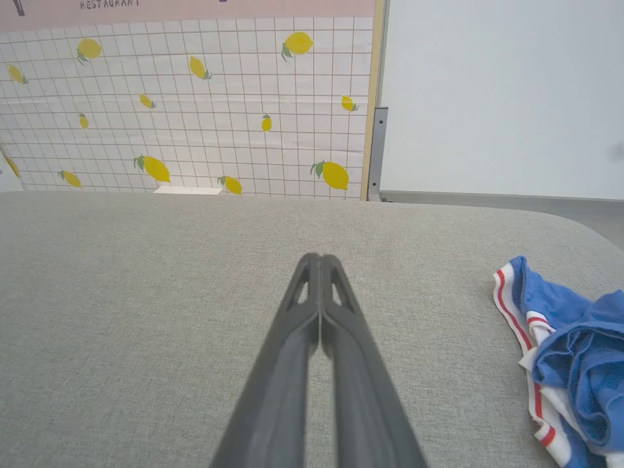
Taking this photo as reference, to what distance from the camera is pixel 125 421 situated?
0.21 metres

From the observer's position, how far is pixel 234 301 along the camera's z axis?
29.3 cm

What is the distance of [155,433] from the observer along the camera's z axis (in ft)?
0.68

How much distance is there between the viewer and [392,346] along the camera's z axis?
0.26 m

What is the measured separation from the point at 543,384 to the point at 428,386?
0.243 feet

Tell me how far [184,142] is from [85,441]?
0.86 metres

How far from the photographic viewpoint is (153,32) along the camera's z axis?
774 mm

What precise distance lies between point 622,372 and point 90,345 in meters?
0.38

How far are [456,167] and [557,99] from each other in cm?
31.5

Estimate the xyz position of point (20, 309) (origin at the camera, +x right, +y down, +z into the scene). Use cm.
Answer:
(-26.7, 6.9, 28.0)

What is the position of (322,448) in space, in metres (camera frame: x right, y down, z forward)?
(0.006, 0.138, 0.204)

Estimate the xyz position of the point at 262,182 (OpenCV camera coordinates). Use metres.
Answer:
(-0.148, -0.153, 0.958)

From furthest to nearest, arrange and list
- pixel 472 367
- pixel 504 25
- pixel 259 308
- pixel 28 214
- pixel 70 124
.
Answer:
pixel 70 124 > pixel 504 25 > pixel 28 214 > pixel 259 308 > pixel 472 367

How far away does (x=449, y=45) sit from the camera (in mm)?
843

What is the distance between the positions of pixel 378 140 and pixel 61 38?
2.959ft

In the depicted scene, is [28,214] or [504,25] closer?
[28,214]

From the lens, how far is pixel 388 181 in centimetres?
107.5

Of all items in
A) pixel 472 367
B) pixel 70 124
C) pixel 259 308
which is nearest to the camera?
pixel 472 367

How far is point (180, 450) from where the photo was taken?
0.20m

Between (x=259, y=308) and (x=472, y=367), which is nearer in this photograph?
(x=472, y=367)

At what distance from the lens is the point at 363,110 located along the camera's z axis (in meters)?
0.81

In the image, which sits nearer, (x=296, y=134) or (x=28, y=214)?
(x=28, y=214)

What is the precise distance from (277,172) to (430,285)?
69.0cm
